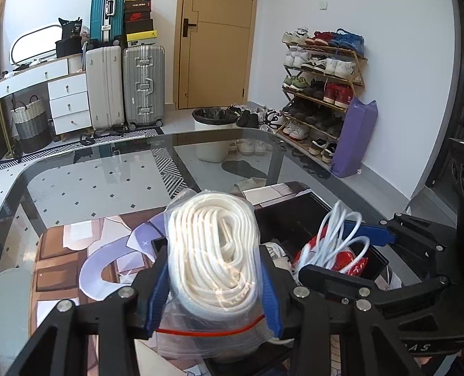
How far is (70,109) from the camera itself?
115.6cm

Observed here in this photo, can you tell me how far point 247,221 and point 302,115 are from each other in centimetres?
153.2

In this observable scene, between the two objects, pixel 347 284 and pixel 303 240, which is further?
pixel 303 240

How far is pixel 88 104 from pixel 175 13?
3.717ft

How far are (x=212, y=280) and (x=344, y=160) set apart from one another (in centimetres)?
131.7

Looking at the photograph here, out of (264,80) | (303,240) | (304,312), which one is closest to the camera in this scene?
(304,312)

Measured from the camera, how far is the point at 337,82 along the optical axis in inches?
45.16

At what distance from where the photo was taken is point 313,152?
145.5cm

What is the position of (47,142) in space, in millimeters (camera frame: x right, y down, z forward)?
(-1444, -382, 1211)

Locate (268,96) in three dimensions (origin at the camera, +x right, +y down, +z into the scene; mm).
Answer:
(373, -904, 1991)

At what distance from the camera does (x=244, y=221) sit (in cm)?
12.2

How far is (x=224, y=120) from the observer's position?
107.1cm

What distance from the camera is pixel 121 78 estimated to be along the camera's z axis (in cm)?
123.3

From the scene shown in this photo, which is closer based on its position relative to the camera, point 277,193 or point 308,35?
point 277,193

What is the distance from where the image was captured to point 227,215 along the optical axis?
0.122m

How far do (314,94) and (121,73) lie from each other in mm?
1350

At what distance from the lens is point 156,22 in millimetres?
1388

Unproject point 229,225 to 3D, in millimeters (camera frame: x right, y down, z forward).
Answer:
(-1, 21, 121)

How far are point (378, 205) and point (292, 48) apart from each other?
3.975ft

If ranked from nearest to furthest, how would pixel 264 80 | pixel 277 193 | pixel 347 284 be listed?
1. pixel 347 284
2. pixel 277 193
3. pixel 264 80

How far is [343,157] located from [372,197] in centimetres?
30.3

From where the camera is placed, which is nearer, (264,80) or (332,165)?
(332,165)

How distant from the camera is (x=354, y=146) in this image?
1.125 meters
